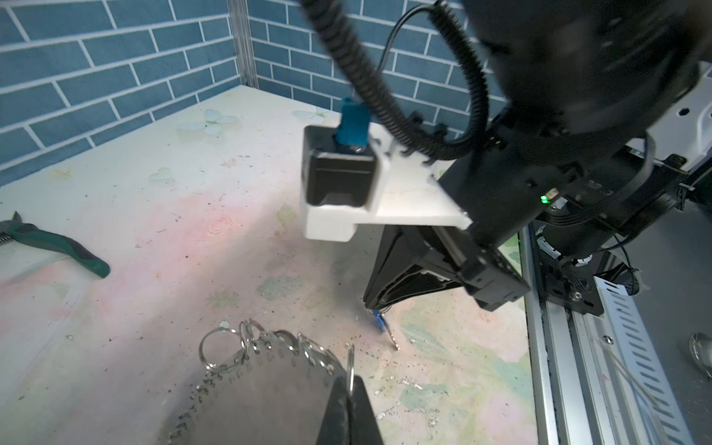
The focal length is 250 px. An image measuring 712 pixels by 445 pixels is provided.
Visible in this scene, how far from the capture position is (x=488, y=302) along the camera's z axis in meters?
0.163

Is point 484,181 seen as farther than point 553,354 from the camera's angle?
No

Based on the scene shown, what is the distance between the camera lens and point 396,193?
13.3 cm

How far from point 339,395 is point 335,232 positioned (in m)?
0.070

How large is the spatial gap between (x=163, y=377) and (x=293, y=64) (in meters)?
0.713

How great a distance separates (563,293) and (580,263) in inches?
2.47

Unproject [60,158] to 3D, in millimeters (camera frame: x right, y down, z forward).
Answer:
(-483, -136, 423)

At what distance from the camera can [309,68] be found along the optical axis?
65.5 cm

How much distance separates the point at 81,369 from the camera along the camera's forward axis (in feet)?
0.725

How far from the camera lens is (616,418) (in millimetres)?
238

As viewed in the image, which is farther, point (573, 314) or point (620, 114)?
point (573, 314)

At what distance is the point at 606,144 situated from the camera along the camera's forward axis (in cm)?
11.6

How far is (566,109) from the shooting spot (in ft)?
0.303

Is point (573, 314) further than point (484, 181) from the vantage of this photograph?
Yes

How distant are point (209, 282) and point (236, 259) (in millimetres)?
40

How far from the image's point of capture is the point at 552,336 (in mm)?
289

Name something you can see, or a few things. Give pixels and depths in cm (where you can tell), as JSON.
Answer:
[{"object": "keys", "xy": [381, 322], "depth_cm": 26.8}, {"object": "keyring", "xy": [242, 346]}]

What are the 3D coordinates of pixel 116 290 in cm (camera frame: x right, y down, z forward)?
(-25.0, 4.7, 27.2)
